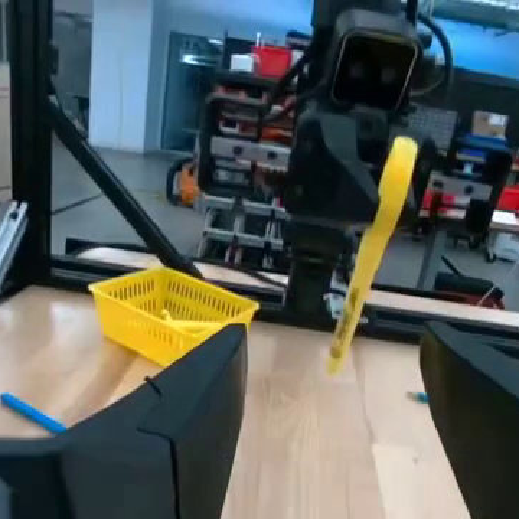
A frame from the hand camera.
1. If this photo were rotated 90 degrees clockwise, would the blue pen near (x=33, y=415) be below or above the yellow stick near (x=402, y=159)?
above
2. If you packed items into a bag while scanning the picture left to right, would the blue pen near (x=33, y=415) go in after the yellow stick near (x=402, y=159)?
no
